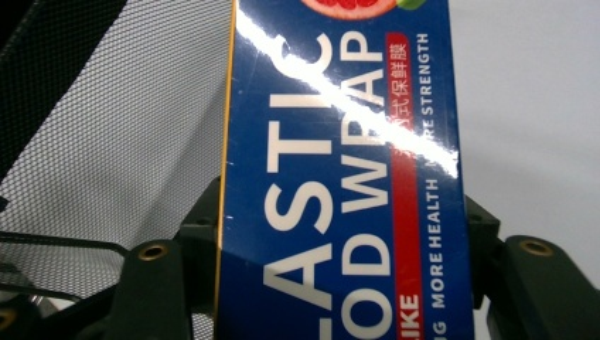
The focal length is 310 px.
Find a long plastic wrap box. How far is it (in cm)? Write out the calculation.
Location: (340, 176)
Opposite edges: (222, 170), (462, 170)
Size in the image = 462 - 222 = 240 px
True size ~ 5.4 cm
Distance = focal length * true size / size in the image = 310 * 5.4 / 240 = 7.0 cm
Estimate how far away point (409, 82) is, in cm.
7.1
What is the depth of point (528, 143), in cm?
23.0
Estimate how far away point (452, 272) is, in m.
0.064
